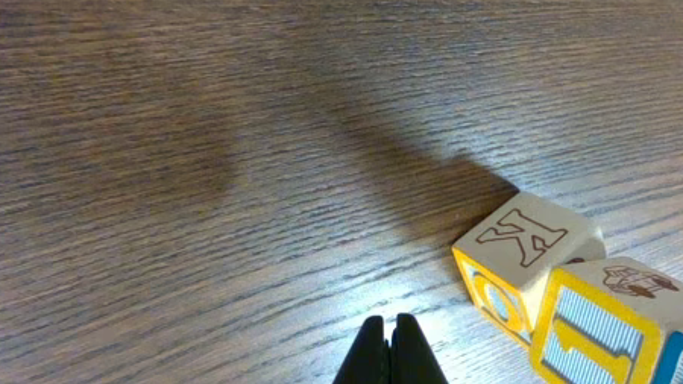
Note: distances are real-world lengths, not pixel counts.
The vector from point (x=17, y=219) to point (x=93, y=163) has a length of 16 millimetres.
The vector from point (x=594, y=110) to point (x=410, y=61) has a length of 76 millimetres.
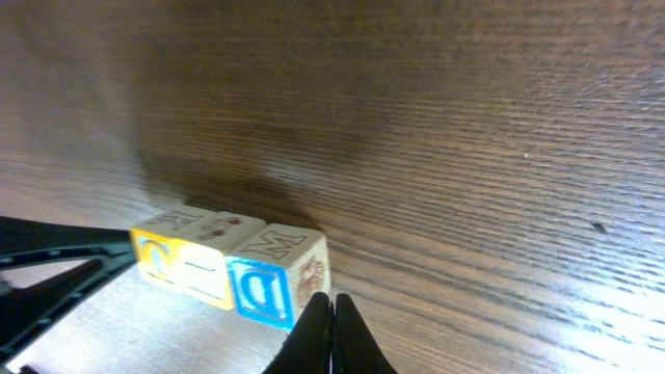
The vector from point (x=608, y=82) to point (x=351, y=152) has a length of 77 millimetres.
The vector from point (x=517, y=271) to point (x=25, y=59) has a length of 301 millimetres.
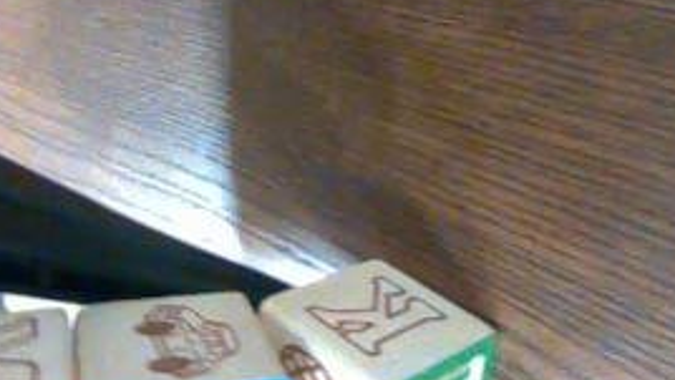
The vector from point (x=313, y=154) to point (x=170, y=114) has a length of 56 millimetres.
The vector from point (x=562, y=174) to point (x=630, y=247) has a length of 15 millimetres.
